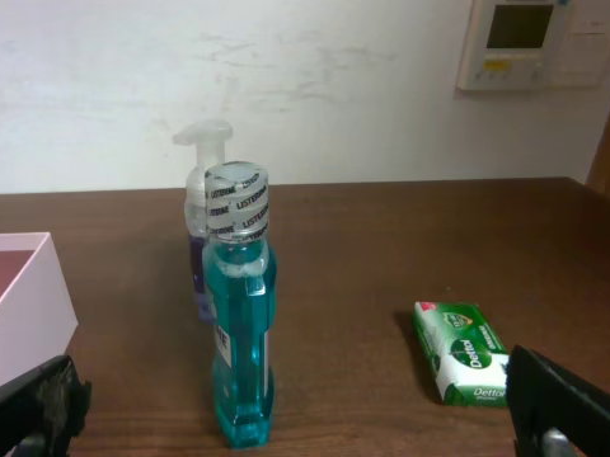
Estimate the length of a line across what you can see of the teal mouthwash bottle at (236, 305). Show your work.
True size ≈ 3.4 cm
Edges: (210, 305), (275, 305)
Size in pixels = 275 − 210 = 65 px
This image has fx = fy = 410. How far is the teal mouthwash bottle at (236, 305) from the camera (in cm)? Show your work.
Distance from the camera = focal length × true size ÷ size in pixels = 410 × 3.4 ÷ 65 = 21.4 cm
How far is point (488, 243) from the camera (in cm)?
49.4
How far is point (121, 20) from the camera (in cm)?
51.4
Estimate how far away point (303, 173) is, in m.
0.642
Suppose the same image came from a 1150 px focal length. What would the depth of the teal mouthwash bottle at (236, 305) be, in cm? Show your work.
Distance from the camera = focal length × true size ÷ size in pixels = 1150 × 3.4 ÷ 65 = 60.2 cm
